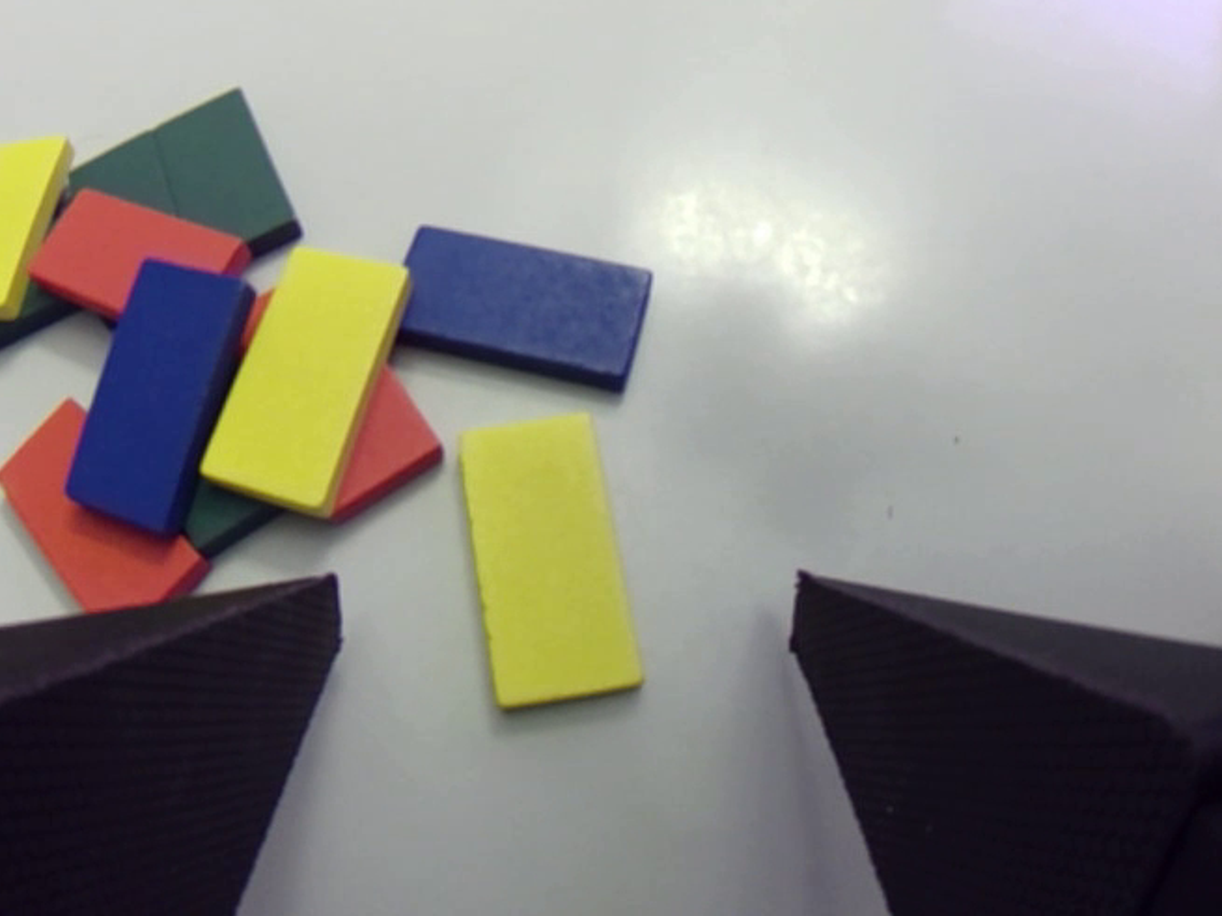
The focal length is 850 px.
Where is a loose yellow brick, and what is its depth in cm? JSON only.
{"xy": [545, 562], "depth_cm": 12.0}
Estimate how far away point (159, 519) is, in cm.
11.6
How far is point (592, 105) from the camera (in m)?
0.17
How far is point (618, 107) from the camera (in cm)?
16.6
